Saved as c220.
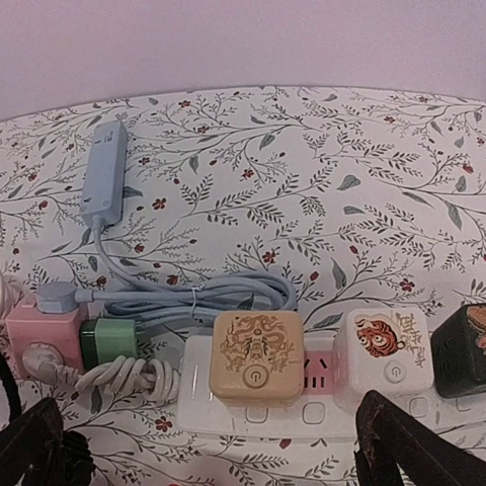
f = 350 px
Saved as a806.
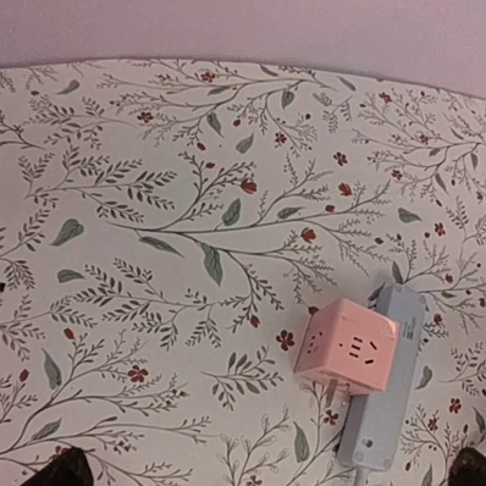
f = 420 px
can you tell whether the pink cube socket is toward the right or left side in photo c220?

left

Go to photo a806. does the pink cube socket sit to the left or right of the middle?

right

